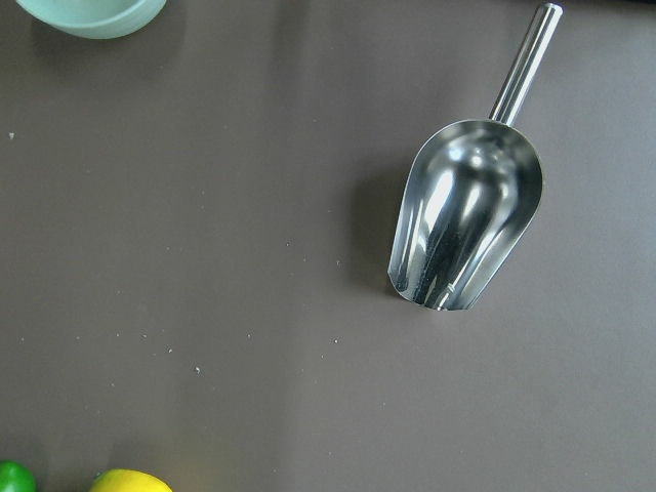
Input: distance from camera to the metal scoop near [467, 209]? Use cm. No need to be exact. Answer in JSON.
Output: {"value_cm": 37}
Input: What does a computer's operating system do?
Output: Manages hardware and runs programs
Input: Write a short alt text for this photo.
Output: A shiny metal scoop lies on a dark surface, with a few colourful items partly in view at the edges.
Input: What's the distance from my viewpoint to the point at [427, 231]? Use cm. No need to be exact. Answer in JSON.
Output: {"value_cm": 37}
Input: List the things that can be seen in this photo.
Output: Metal scoop, pale green bowl-like object, green object, yellow object
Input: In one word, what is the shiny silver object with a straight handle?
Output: Scoop
